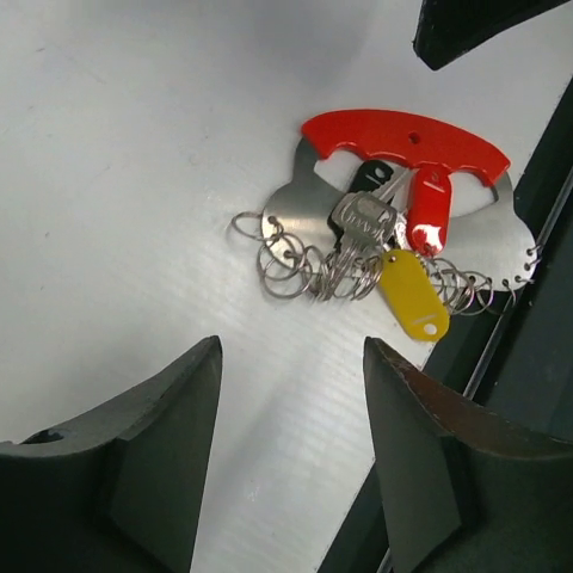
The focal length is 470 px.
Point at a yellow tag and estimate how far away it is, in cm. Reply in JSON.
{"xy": [408, 291], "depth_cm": 21.7}
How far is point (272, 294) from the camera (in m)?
0.21
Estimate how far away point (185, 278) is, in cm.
20.2
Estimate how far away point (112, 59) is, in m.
0.21
